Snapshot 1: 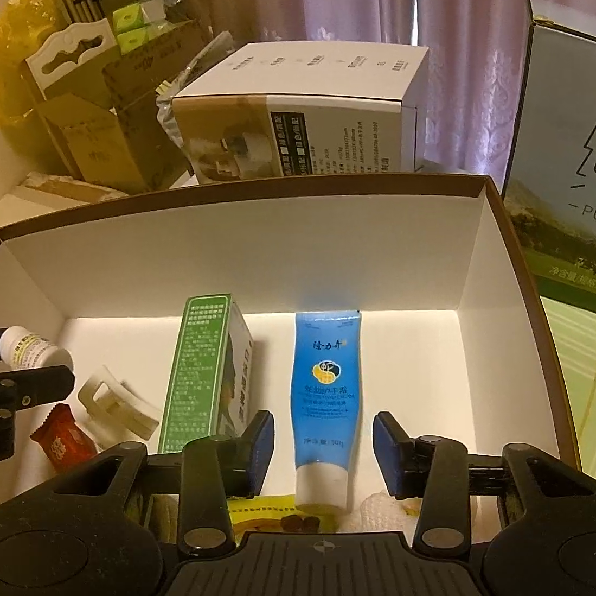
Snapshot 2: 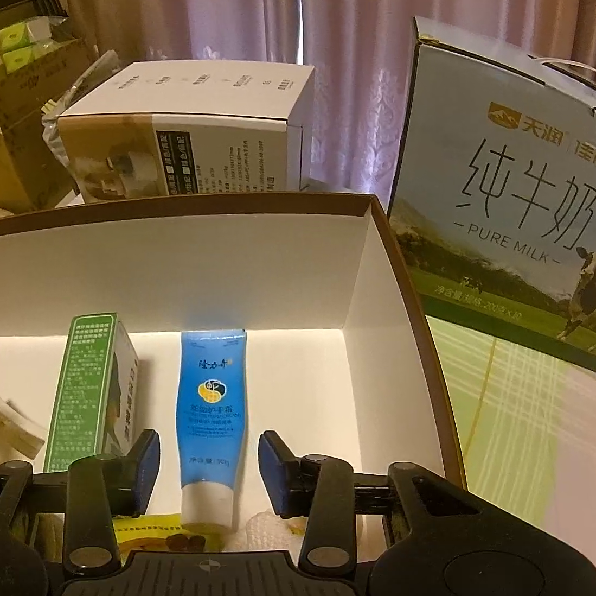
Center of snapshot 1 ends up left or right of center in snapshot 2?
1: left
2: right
1
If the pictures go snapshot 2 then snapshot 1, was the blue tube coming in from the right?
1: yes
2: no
2
